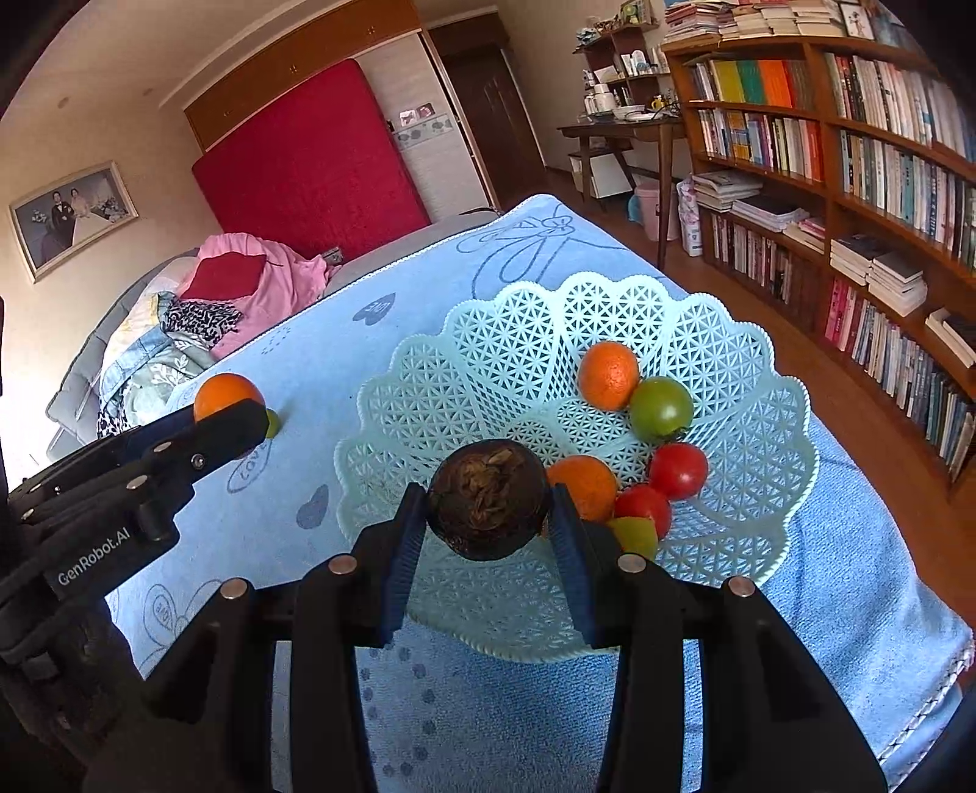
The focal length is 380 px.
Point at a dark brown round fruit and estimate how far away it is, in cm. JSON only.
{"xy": [487, 502], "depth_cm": 10.8}
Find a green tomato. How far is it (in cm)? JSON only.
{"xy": [660, 407], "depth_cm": 17.0}
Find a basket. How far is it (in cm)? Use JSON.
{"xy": [488, 342], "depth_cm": 24.0}
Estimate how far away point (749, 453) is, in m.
0.139
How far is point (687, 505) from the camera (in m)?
0.150
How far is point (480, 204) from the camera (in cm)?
319.4
